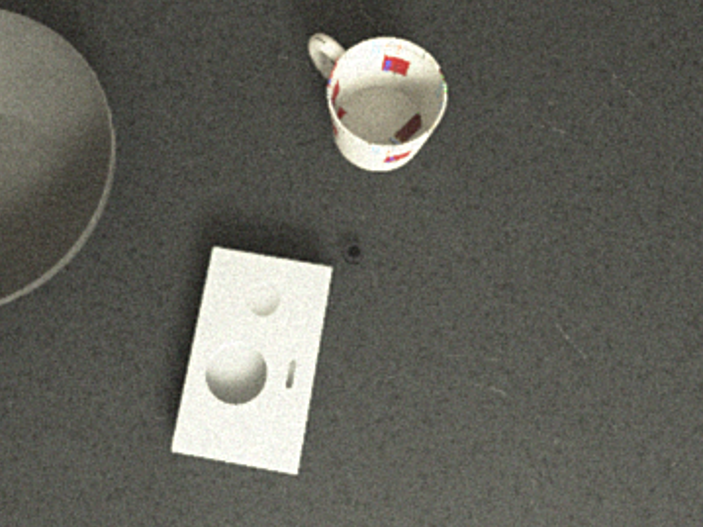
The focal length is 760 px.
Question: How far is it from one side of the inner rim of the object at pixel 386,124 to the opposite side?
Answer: approximately 7.0 centimeters

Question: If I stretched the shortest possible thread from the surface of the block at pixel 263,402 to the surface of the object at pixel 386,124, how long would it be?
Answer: approximately 7.3 centimeters

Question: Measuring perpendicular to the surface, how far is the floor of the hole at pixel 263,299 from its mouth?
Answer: approximately 0.3 centimeters

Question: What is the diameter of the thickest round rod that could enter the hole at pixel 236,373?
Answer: approximately 3.8 centimeters

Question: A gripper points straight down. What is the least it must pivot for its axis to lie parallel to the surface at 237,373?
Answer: approximately 90°

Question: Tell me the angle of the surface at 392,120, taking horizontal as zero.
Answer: approximately 0°

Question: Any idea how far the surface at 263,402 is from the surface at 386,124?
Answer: approximately 20.3 centimeters

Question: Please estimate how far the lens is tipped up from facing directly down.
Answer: approximately 12°

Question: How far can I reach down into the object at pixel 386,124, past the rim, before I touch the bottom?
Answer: approximately 5.6 centimeters

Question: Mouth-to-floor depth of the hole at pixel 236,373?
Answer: approximately 1.4 centimeters

